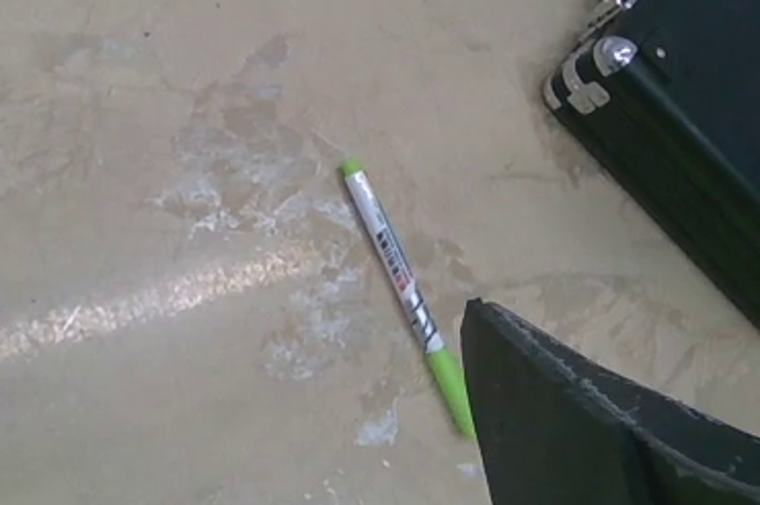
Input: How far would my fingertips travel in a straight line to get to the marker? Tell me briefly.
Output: About 245 millimeters straight-line.
